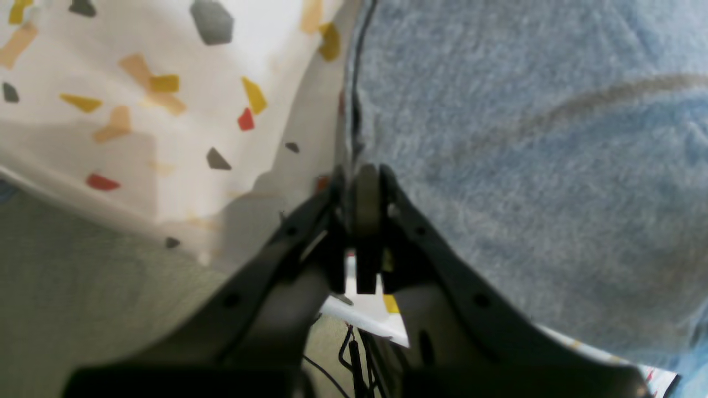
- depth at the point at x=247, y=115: 12 centimetres
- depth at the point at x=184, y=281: 90 centimetres
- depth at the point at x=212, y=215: 11 centimetres
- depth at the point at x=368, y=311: 14 centimetres
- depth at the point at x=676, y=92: 15 centimetres
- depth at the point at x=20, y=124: 9 centimetres
